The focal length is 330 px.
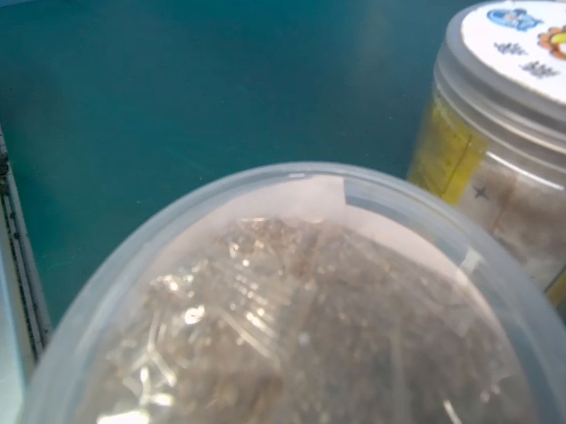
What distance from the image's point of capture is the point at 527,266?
0.112 m

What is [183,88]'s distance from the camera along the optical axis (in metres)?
0.259

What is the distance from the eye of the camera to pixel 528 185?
95 mm

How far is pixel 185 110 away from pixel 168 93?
30mm

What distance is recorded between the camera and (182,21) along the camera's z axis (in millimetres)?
350

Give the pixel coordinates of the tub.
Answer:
[286,332]

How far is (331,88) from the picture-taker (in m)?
0.255

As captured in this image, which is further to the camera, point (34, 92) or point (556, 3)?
point (34, 92)

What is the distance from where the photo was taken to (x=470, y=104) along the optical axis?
0.322 feet

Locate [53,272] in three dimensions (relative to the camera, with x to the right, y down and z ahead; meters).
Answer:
(-0.104, 0.025, 0.161)

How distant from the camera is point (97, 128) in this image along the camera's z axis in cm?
22.8

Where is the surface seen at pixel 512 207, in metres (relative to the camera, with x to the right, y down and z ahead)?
(0.072, -0.002, 0.102)

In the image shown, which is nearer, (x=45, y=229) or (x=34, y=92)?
(x=45, y=229)

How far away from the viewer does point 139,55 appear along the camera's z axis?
0.299m

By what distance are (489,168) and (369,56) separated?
224 mm

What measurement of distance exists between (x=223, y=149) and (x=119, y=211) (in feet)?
0.221

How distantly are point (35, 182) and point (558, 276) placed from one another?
0.826ft

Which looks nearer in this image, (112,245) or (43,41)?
(112,245)
